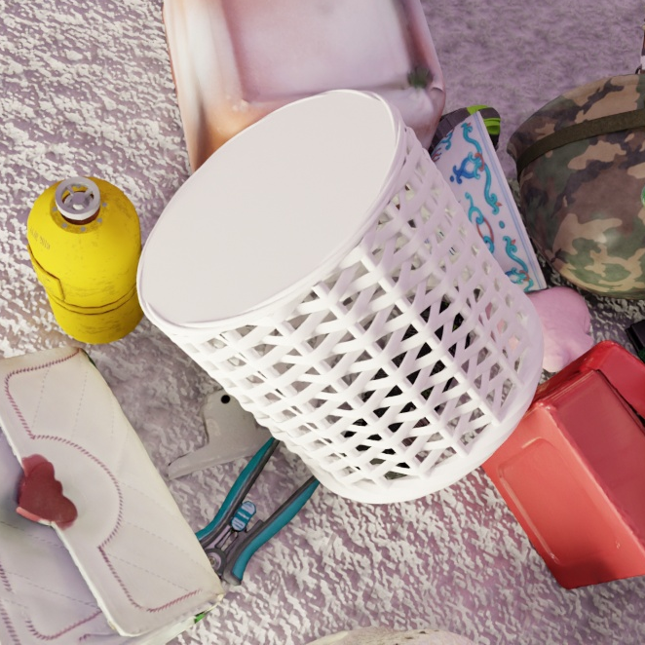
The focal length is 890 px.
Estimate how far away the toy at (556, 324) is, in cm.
69.2
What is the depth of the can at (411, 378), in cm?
65.9
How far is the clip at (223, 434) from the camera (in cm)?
63.9
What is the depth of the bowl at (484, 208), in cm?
69.0
